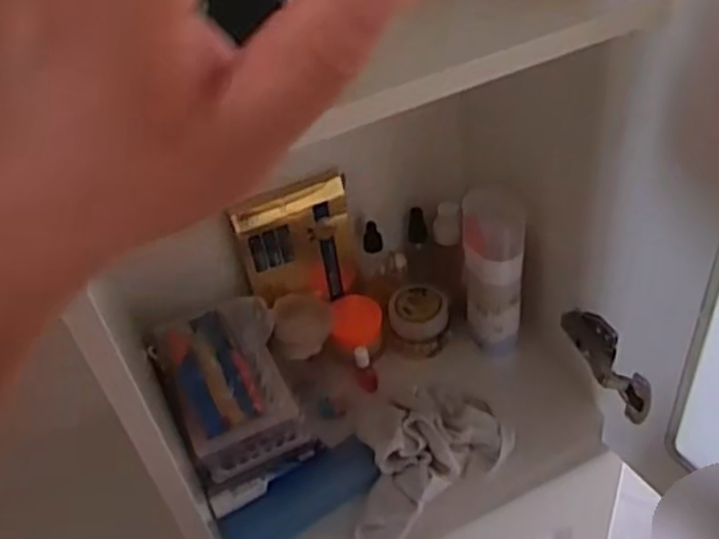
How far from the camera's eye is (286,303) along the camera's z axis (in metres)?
0.818

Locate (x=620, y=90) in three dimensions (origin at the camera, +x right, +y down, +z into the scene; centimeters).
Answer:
(18.9, -13.0, 56.0)

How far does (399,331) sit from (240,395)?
0.191 m

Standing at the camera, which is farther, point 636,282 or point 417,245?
point 417,245

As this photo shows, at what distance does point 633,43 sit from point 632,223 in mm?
135

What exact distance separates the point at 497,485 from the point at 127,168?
0.617m

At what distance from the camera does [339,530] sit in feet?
2.300

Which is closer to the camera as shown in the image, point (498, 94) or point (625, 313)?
point (625, 313)

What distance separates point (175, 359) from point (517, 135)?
409 mm

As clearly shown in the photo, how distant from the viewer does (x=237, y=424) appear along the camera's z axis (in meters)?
0.709

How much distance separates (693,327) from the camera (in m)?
0.562

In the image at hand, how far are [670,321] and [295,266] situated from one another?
15.52 inches

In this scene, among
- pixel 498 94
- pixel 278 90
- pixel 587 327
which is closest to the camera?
pixel 278 90

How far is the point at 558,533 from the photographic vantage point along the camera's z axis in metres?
0.816

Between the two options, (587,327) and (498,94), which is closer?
(587,327)

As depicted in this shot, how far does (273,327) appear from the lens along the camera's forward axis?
0.799m

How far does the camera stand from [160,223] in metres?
0.203

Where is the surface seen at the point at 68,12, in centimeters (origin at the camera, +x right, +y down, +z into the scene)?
(-6.3, -5.6, 17.2)

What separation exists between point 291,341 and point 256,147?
0.627 m

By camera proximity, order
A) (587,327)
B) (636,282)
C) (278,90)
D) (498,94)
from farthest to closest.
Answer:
(498,94) → (587,327) → (636,282) → (278,90)

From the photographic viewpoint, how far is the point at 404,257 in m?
0.865

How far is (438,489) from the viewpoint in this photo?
0.697 m

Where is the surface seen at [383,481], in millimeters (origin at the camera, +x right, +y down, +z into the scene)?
(22, 196, 721)
